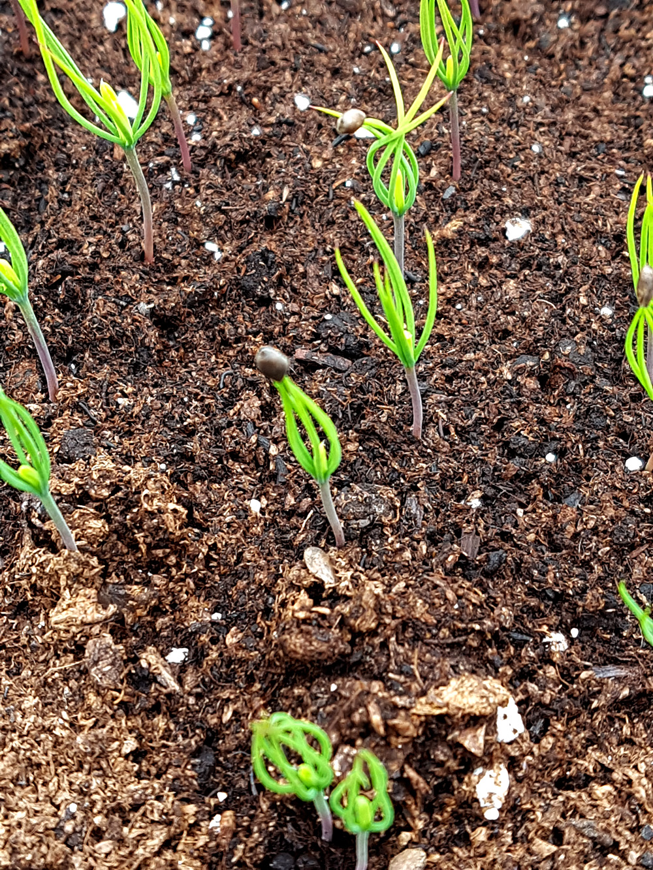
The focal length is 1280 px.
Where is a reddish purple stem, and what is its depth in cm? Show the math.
Pixel: (456, 136)
Endpoints: (454, 91), (457, 180)
Span in pixels = √((457 − 454)² + (180 − 91)²) = 89 px
Actual span ≈ 2.3 cm
Distance = focal length × actual span / span in pixels = 1280 × 2.3 / 89 = 33.1 cm
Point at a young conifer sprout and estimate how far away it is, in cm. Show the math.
Pixel: (396, 308)
Endpoints: (362, 203), (420, 436)
Span in pixels = √((420 − 362)² + (436 − 203)²) = 240 px
Actual span ≈ 5.0 cm
Distance = focal length × actual span / span in pixels = 1280 × 5.0 / 240 = 26.7 cm
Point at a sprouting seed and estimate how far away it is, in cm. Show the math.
Pixel: (305, 417)
Endpoints: (271, 347), (344, 543)
Span in pixels = √((344 − 271)² + (543 − 347)²) = 209 px
Actual span ≈ 4.1 cm
Distance = focal length × actual span / span in pixels = 1280 × 4.1 / 209 = 25.1 cm
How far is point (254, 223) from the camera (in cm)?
33.9
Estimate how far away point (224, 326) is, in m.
0.32
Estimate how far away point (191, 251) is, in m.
0.34
